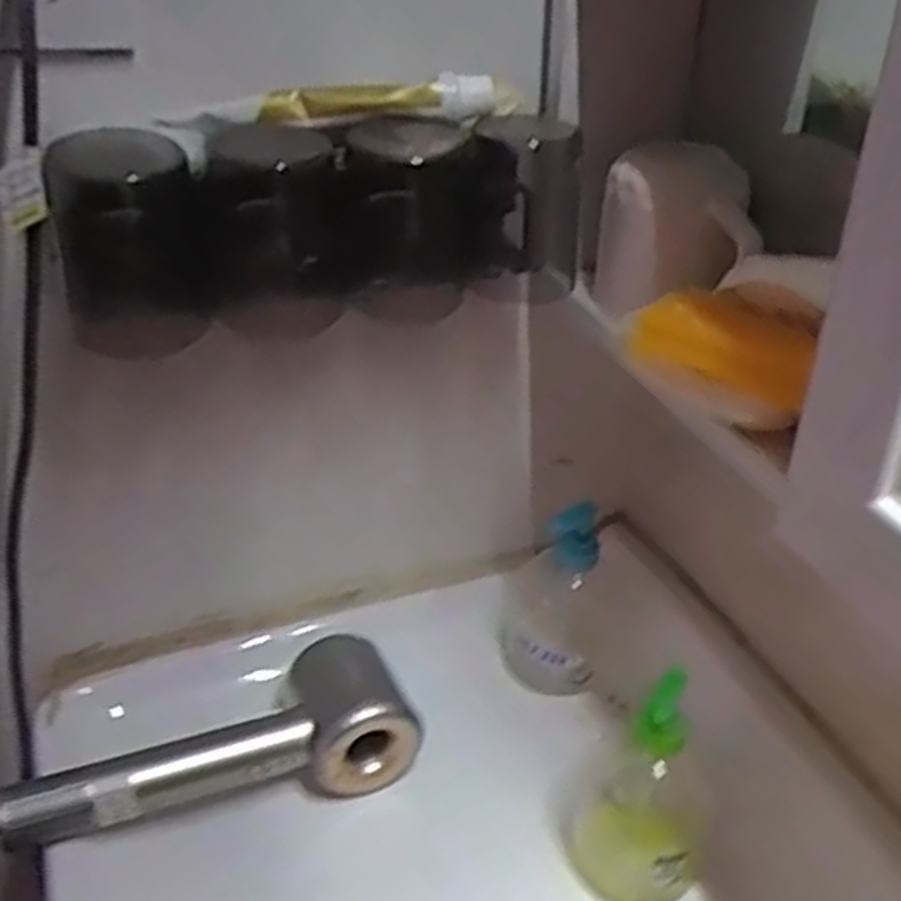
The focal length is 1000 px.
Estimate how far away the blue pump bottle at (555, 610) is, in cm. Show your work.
Endpoints: (565, 507), (554, 695)
Actual span ≈ 14.4 cm
Apparent span = sqrt((565 - 554)^2 + (695 - 507)^2) = 188 px
Distance = focal length * actual span / apparent span = 1000 * 14.4 / 188 = 76.6 cm
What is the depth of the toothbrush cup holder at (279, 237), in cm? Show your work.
Endpoints: (58, 244), (579, 223)
Actual span ≈ 30.4 cm
Apparent span = sqrt((579 - 58)^2 + (244 - 223)^2) = 521 px
Distance = focal length * actual span / apparent span = 1000 * 30.4 / 521 = 58.3 cm
